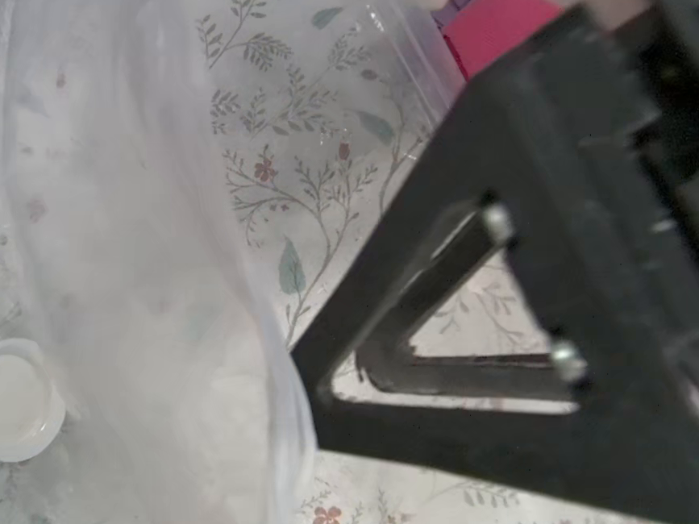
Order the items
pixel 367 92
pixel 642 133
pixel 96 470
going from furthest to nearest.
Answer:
pixel 367 92 > pixel 96 470 > pixel 642 133

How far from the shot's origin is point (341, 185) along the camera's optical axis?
0.316 metres

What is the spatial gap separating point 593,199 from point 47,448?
0.928 feet

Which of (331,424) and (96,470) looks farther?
(96,470)

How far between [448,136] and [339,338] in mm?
40

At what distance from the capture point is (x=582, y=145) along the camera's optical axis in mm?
78

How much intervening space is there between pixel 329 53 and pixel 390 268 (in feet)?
0.900

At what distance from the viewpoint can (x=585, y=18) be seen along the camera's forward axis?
0.078 m

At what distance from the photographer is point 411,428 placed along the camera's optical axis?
95 millimetres

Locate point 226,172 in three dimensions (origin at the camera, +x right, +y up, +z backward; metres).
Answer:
(-0.074, 0.049, -0.314)

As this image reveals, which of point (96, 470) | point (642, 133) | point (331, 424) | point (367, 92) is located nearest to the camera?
point (642, 133)

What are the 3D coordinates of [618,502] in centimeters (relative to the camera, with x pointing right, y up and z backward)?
(3.4, -3.0, -7.7)

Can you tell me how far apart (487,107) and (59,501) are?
27.7 cm

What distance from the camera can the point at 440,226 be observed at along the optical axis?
0.296 ft

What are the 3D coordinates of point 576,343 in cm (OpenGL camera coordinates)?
(2.9, -1.0, -7.9)

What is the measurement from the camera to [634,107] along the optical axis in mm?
76

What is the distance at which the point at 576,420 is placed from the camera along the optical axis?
0.080 metres

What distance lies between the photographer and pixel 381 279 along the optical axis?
0.322ft

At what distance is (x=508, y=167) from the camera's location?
3.17 inches

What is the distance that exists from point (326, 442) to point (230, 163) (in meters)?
0.237

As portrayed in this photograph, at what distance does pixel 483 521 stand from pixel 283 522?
0.691 ft

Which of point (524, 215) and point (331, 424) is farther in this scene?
point (331, 424)

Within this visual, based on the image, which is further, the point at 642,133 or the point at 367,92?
the point at 367,92
